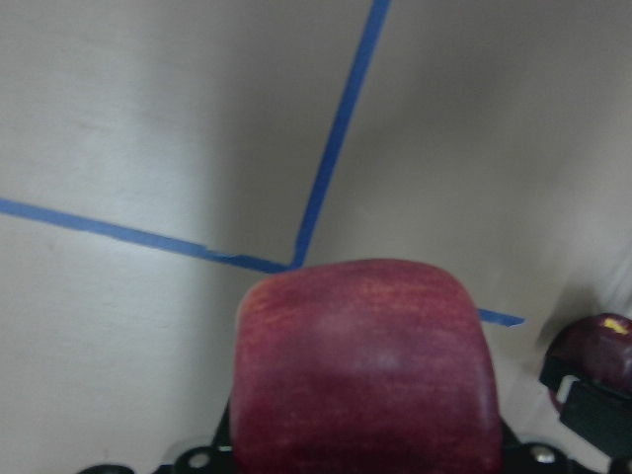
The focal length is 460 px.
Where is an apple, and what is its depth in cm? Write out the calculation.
Location: (365, 374)
Endpoints: (235, 366), (491, 366)
Apparent size = 491 - 235 = 256 px
Real size ≈ 7.3 cm
Distance from the camera = focal length × real size / apparent size = 460 × 7.3 / 256 = 13.1 cm
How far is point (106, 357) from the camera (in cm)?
34.1
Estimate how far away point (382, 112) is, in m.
0.29
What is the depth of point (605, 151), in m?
0.31
